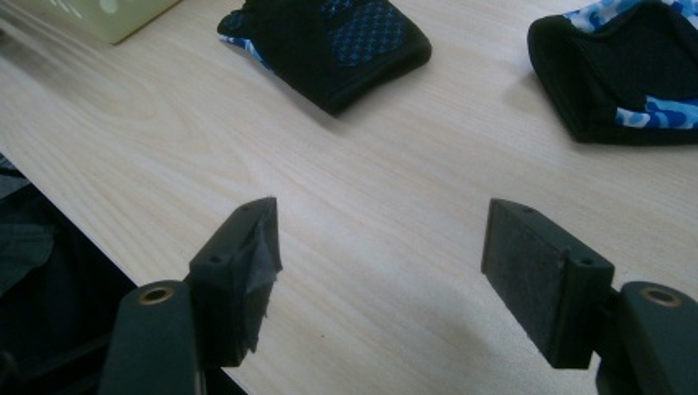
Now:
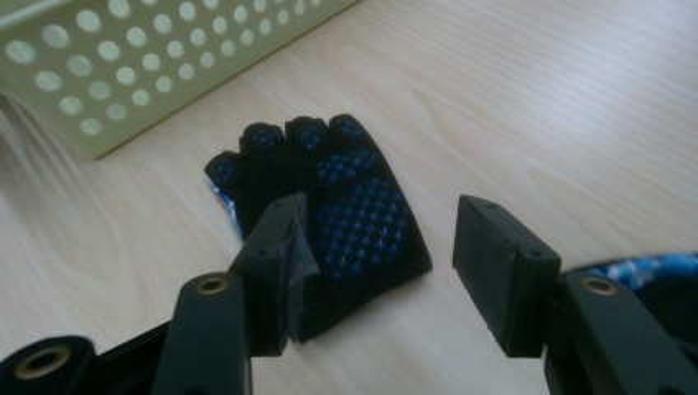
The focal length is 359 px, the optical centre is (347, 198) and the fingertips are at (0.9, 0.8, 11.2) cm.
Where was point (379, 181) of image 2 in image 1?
[373, 3]
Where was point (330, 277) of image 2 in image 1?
[346, 67]
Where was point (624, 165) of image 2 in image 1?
out of view
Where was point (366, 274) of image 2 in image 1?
[376, 61]
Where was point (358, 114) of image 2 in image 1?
out of view
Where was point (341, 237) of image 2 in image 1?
[349, 42]
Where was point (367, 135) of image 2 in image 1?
out of view
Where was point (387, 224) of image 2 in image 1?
[387, 26]
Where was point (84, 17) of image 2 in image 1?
out of view
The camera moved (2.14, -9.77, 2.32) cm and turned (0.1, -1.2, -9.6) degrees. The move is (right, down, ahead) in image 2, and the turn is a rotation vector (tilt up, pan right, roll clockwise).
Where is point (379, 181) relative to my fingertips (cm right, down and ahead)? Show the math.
Match in image 1: (373, 3)
Lens distortion: small
With the camera's turn undone = (373, 3) rotated by (-0.1, 1.2, 9.6) degrees = (413, 11)
Shift in y = 11 - 181 = -170 px
Pixels from centre = 11 - 198 = -187 px
Depth = (focal length · move down - pixels from centre · move ahead) / shift = (359 · (-9.77) - (-187) · 2.32) / (-170) = (-3507.43 - (-433.84)) / (-170) = -3073.59 / (-170) = 18.1 cm
Right of the camera = (x - centre x) · depth / focal length = (379 - 347) · 18.1 / 359 = 1.6 cm
Down from the camera = (y - centre y) · depth / focal length = (181 - 198) · 18.1 / 359 = -0.9 cm
Offset = (right, down, depth) - fingertips = (1.6, -0.9, 18.1) - (0.9, 0.8, 11.2) = (0.7, -1.7, 6.9) cm
Is that point where the fingertips would close? no
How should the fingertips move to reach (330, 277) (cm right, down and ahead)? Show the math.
Match in image 1: (346, 67)
Lens distortion: small
With the camera's turn undone = (346, 67) rotated by (-0.1, 1.2, 9.6) degrees = (375, 70)
Shift in y = 70 - 277 = -207 px
Pixels from centre = 70 - 198 = -128 px
Depth = (focal length · move down - pixels from centre · move ahead) / shift = (359 · (-9.77) - (-128) · 2.32) / (-207) = (-3507.43 - (-296.96)) / (-207) = -3210.47 / (-207) = 15.5 cm
Right of the camera = (x - centre x) · depth / focal length = (330 - 347) · 15.5 / 359 = -0.7 cm
Down from the camera = (y - centre y) · depth / focal length = (277 - 198) · 15.5 / 359 = 3.4 cm
Offset = (right, down, depth) - fingertips = (-0.7, 3.4, 15.5) - (0.9, 0.8, 11.2) = (-1.6, 2.6, 4.3) cm
Is that point where the fingertips would close? no
